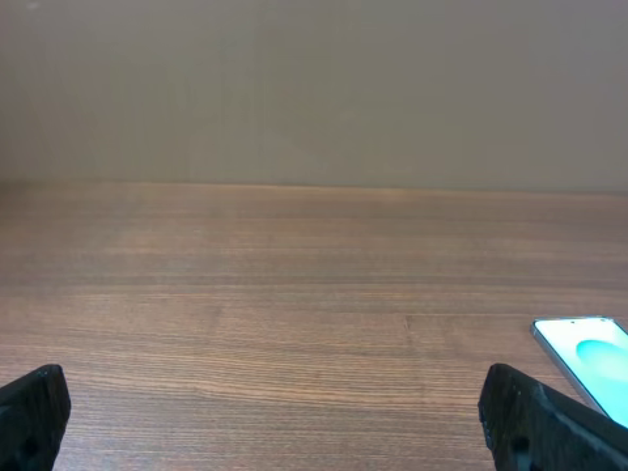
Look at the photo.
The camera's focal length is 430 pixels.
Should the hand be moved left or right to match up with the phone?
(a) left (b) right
b
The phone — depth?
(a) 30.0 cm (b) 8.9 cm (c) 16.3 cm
a
